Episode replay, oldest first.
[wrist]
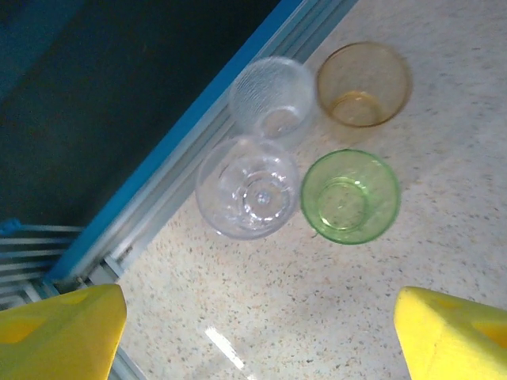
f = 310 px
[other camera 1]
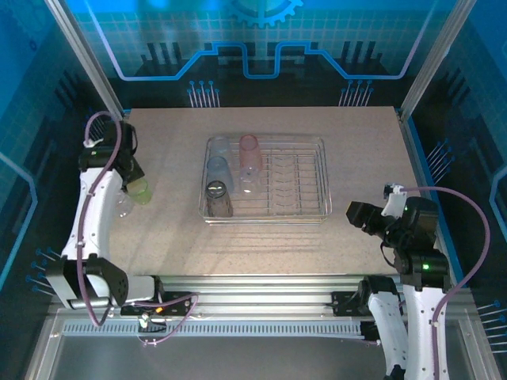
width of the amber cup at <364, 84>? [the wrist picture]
7.3 cm.
